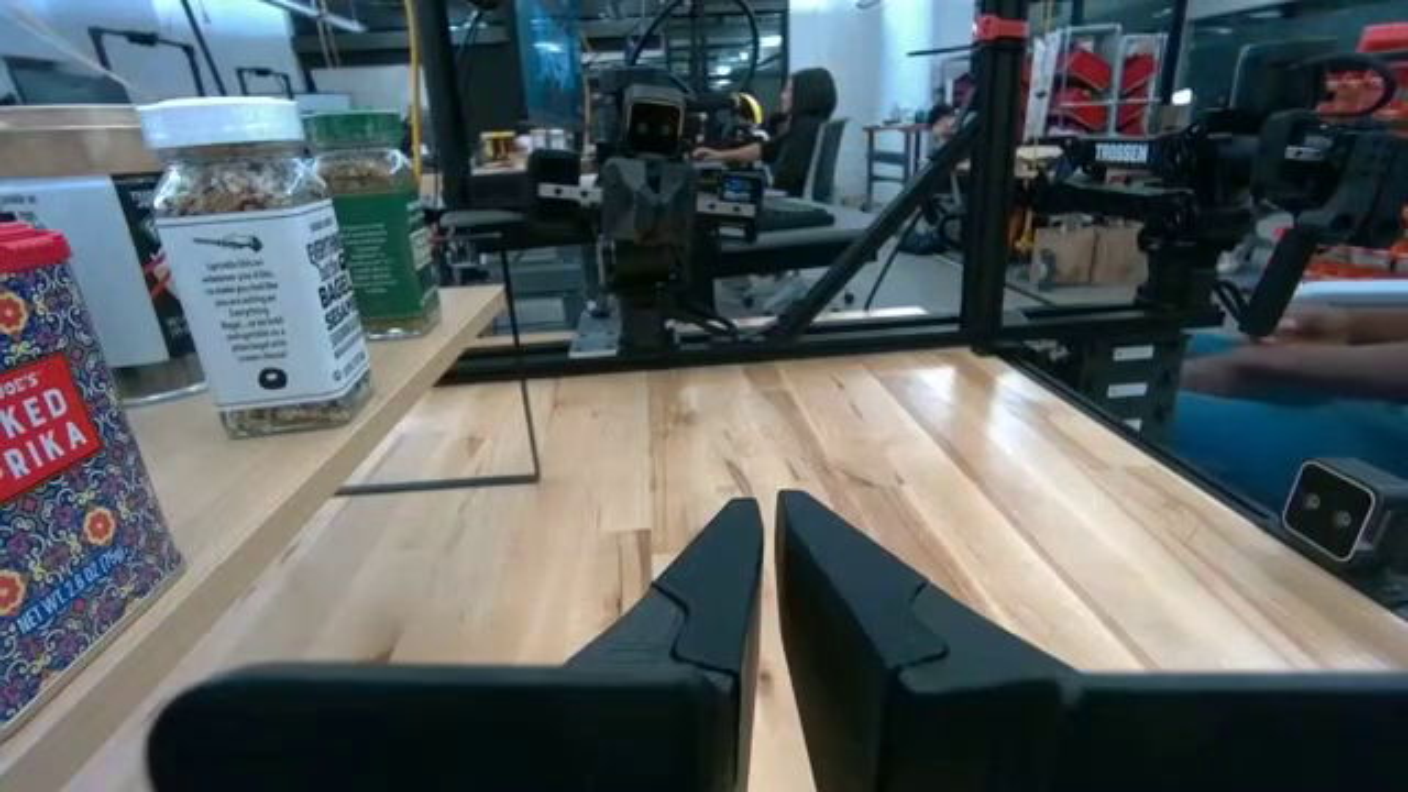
1. Straight-line distance, the white-lidded jar @ (247, 221) to the green-lidded jar @ (364, 166)? Reply in plain English.
A straight line from the white-lidded jar @ (247, 221) to the green-lidded jar @ (364, 166) would be 14.6 cm long.
2. Estimate depth: the white-lidded jar @ (247, 221). Reply in plain English.
As far as I can tell, the white-lidded jar @ (247, 221) is 22.2 cm from the camera.
3. How long is the white-lidded jar @ (247, 221), as best you can tell? Reply in plain English.
The span of the white-lidded jar @ (247, 221) along its longest direction is 10.7 cm.
